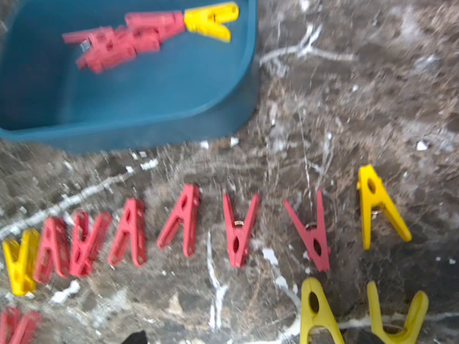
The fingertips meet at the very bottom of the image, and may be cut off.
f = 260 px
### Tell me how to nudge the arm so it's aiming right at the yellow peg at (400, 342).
91 mm to the right and 61 mm down.

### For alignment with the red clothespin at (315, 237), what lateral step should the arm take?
45 mm to the right.

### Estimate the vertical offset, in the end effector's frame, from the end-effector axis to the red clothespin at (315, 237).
24 mm down.

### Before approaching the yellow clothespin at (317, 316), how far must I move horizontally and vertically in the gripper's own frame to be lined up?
44 mm to the right and 59 mm down.

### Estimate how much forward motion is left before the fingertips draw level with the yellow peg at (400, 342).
43 mm.

